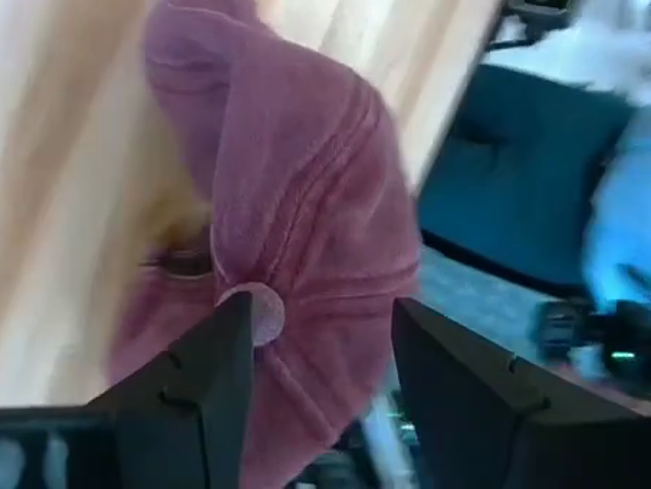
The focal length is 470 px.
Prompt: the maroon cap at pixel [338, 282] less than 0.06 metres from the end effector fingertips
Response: yes

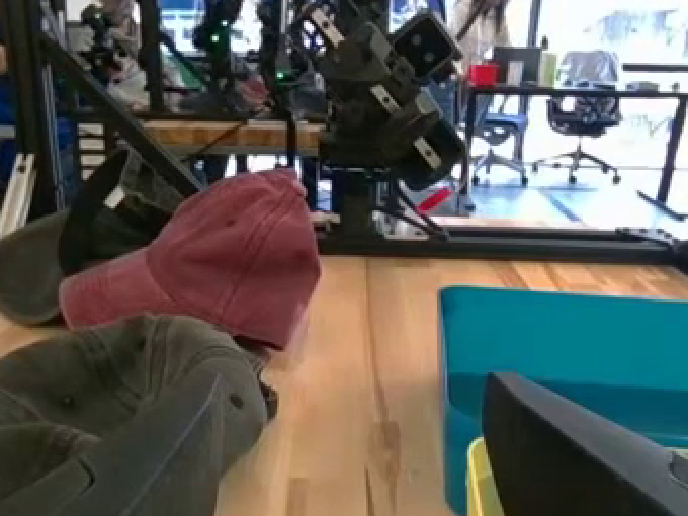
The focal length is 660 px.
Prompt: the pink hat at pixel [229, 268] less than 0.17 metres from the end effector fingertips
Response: no

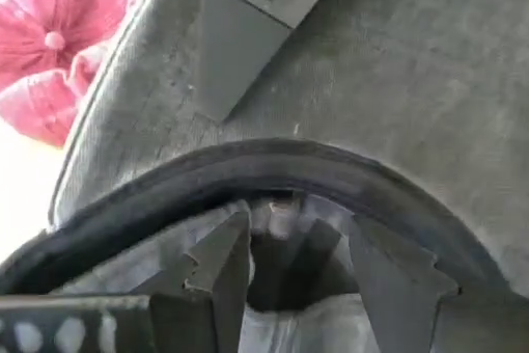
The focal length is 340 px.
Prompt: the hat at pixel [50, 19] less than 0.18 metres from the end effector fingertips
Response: no

